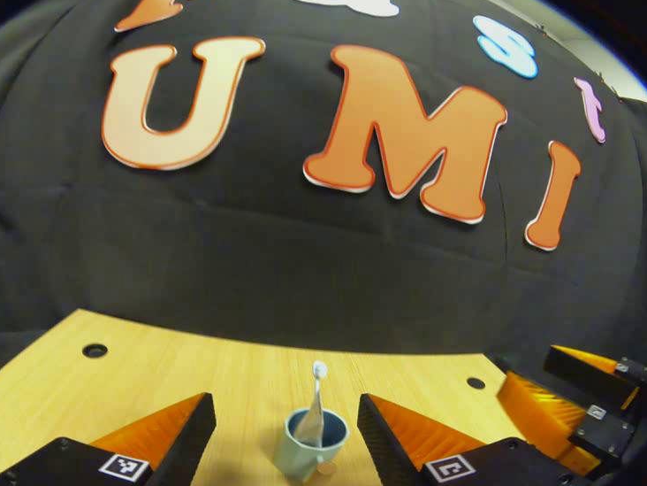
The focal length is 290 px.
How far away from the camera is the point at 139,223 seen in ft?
1.511

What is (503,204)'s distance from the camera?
52.9 cm

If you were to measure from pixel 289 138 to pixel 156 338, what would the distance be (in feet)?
1.744

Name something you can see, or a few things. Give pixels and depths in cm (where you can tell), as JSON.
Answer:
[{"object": "white toothbrush", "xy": [319, 370]}, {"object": "wooden desktop", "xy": [147, 382], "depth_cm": 36.3}, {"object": "toothpaste tube", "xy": [309, 425]}]

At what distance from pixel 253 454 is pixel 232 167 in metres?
0.521

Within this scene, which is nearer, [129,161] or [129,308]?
[129,161]

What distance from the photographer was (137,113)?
39.5 cm

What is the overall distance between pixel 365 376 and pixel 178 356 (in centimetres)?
39.4

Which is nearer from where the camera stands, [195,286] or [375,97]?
[375,97]

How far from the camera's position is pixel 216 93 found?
16.19 inches

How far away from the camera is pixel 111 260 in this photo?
1.544 feet

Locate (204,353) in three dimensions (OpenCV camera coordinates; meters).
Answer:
(-0.240, 0.254, 0.499)

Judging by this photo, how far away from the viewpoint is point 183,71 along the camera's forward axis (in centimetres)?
38.7

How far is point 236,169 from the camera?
1.505 feet

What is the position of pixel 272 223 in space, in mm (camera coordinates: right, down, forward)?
(-89, -40, 496)

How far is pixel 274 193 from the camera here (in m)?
0.480

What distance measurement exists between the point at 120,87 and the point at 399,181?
0.586m

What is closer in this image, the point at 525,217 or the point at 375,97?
the point at 375,97
